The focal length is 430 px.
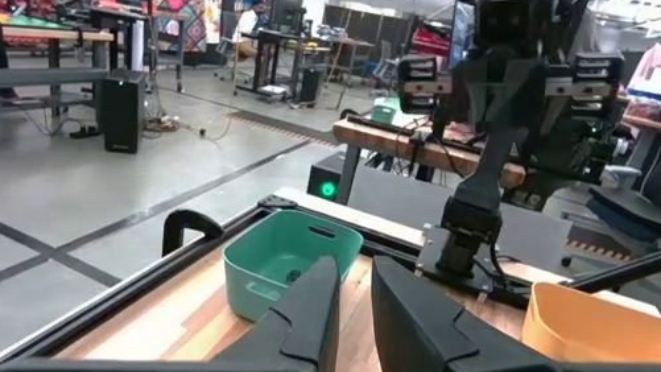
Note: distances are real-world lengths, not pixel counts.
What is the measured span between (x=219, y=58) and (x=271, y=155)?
294.5cm

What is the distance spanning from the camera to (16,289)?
175.4 centimetres

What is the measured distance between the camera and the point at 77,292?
182.1cm

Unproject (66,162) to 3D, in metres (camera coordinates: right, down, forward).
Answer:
(-1.966, -0.172, 3.119)

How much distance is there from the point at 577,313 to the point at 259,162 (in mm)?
3491

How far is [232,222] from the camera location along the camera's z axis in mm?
753

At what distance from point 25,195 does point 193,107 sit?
3058mm

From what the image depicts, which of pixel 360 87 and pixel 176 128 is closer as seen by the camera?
pixel 176 128

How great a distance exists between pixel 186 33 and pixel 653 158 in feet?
17.750

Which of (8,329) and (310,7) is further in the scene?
(310,7)

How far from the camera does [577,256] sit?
10.019ft

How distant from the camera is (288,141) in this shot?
4764 mm

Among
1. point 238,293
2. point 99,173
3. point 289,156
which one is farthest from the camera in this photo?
point 289,156

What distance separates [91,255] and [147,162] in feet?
4.769

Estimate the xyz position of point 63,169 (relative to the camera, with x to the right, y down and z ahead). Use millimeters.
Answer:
(-1917, -119, 3009)

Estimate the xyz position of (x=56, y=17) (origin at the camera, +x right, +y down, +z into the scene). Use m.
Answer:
(-2.369, -1.450, 3.652)

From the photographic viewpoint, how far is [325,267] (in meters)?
0.095

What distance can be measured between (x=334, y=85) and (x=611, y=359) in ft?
19.890

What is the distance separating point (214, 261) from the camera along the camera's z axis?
65.3 cm

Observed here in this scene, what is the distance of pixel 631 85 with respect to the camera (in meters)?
4.139

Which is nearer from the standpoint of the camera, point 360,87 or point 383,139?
point 383,139

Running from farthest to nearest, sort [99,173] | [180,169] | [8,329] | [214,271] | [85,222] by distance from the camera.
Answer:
[180,169], [99,173], [85,222], [8,329], [214,271]

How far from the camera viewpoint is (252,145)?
4365mm
